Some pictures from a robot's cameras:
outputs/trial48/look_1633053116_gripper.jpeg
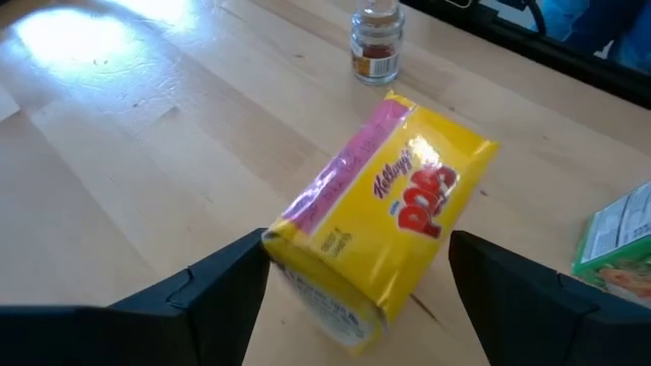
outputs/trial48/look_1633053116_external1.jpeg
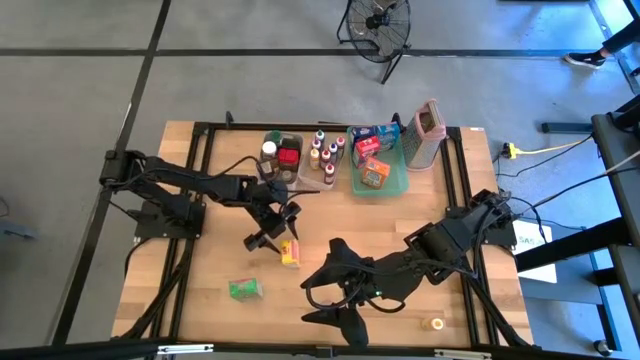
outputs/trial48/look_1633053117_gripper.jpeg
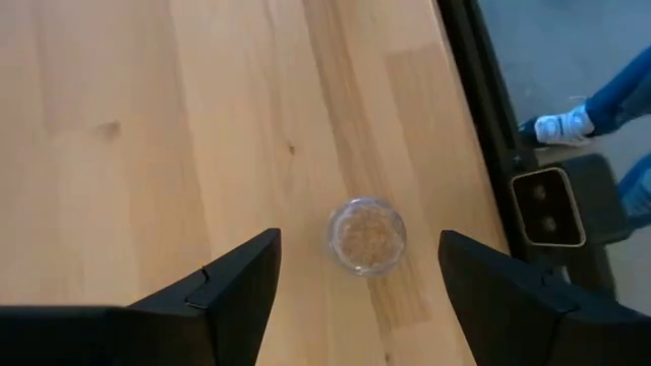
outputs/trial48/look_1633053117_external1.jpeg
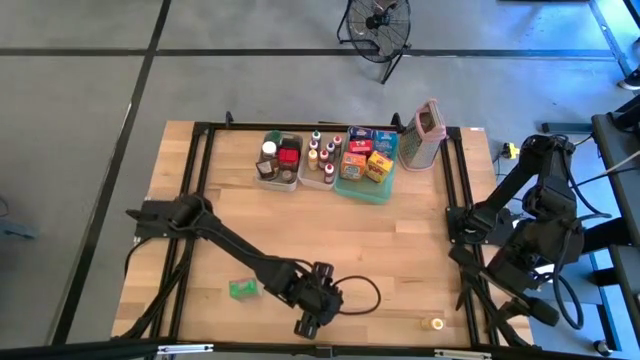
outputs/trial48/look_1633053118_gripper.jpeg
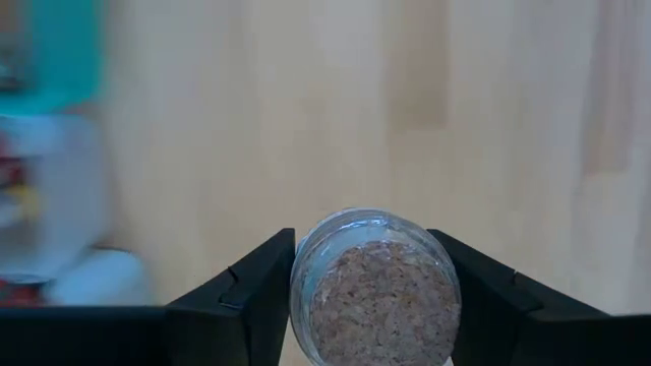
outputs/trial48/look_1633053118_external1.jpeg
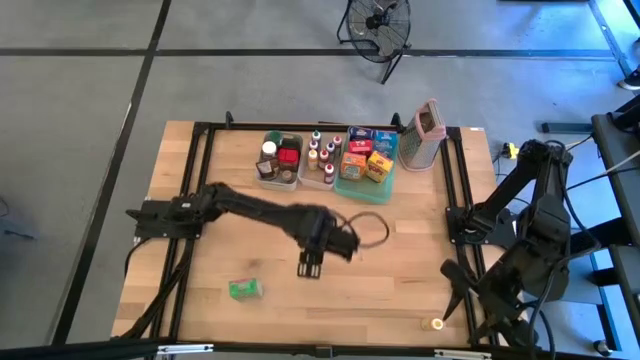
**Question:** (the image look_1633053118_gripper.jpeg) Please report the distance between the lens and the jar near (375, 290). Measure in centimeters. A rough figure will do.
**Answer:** 7 cm from the camera.

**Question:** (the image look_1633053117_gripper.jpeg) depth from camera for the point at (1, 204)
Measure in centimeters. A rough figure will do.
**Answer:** That's 22 cm.

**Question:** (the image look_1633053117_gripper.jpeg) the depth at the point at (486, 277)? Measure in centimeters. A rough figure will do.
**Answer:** Maybe 8 cm.

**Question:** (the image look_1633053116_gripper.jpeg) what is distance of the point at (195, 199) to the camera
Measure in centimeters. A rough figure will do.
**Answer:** Roughly 24 cm from the viewpoint.

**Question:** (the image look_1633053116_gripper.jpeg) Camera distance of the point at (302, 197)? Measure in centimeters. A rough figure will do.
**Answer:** Close to 9 cm.

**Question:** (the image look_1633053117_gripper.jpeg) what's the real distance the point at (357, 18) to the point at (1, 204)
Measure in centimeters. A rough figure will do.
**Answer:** Roughly 27 cm in a straight line.

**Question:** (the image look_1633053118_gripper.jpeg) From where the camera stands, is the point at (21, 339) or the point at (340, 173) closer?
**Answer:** Looks like the point at (21, 339).

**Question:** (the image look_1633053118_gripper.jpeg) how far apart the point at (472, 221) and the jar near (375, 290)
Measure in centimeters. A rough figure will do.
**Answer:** Estimated: 22 cm.

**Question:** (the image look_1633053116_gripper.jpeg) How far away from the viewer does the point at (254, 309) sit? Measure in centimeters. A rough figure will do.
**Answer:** 9 cm or so.

